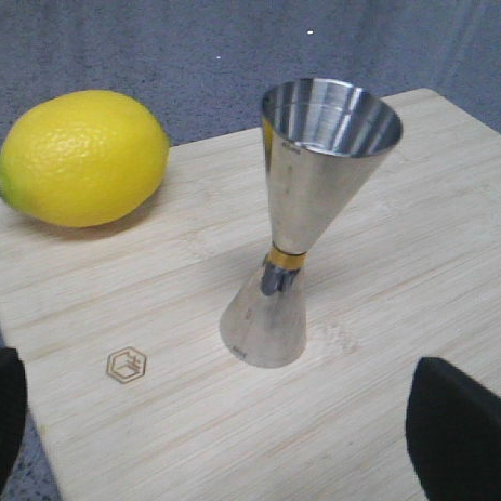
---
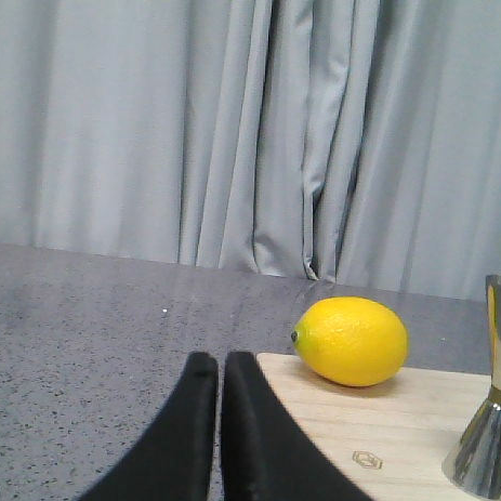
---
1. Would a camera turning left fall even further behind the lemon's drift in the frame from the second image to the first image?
no
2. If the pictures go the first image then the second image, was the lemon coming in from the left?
yes
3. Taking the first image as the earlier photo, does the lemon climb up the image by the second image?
no
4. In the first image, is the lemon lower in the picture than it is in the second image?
no
